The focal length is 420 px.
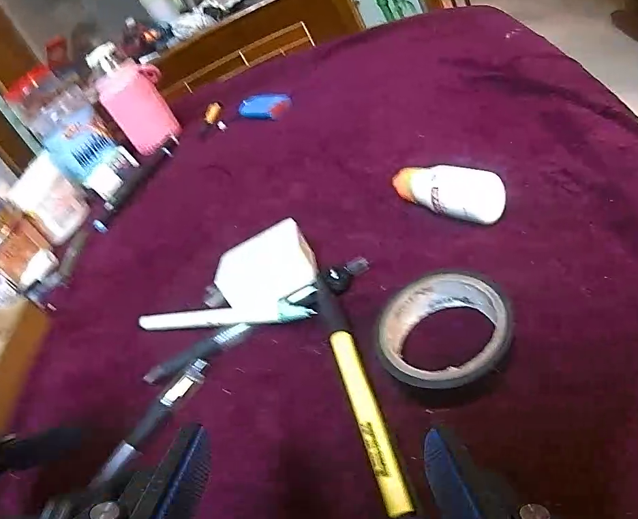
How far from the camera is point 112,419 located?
0.753ft

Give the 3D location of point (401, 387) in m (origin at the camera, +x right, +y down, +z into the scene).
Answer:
(0.035, 0.053, 0.169)

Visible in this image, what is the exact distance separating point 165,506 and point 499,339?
126 mm

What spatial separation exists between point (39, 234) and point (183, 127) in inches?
10.78

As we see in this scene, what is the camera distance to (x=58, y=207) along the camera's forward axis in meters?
0.511

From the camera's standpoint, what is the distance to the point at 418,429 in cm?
15.3

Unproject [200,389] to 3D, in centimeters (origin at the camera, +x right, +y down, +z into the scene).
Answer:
(-6.6, 7.1, 21.8)

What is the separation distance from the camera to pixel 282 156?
0.385 meters

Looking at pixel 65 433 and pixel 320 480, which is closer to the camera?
pixel 320 480

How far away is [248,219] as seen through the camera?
0.326 meters

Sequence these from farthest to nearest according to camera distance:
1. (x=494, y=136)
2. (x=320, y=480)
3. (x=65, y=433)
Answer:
(x=494, y=136) → (x=65, y=433) → (x=320, y=480)

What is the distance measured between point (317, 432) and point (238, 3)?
50.84 inches

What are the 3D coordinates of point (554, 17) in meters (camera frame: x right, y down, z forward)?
(1.795, -1.956, 2.482)

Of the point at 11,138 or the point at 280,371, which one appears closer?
the point at 280,371

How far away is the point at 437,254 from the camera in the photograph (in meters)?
0.217

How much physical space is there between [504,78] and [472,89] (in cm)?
3.3

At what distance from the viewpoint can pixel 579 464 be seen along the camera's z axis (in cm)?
11.4

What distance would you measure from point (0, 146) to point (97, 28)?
0.683m

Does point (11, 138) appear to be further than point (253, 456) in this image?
Yes

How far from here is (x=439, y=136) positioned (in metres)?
0.304

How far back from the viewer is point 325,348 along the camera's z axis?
0.665 feet

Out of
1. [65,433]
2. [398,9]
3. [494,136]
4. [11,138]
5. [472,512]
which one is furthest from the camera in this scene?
[11,138]

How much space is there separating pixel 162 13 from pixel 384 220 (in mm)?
1415
